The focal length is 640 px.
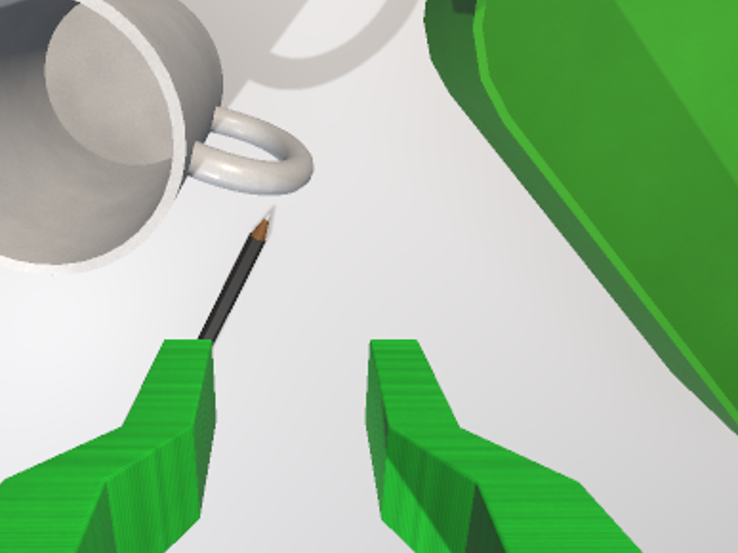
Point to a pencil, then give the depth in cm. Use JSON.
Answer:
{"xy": [235, 281], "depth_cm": 27.7}

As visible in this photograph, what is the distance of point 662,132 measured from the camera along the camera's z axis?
0.920ft

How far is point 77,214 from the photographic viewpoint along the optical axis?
19.2 centimetres

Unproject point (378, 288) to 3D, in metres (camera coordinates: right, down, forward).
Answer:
(0.004, 0.006, 0.296)

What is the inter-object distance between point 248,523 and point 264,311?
5.04 inches

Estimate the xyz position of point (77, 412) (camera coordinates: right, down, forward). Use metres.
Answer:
(-0.144, 0.068, 0.303)

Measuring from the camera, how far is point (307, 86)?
255 mm

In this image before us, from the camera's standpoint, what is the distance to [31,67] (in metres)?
0.220

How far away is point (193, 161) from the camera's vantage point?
16.7 cm

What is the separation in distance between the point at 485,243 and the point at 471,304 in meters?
0.030

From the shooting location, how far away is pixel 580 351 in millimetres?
324

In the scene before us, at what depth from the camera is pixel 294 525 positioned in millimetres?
347

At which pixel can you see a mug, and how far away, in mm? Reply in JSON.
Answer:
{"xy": [63, 119], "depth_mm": 242}

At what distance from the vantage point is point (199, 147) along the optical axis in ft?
0.552

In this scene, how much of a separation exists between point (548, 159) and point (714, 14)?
0.080m
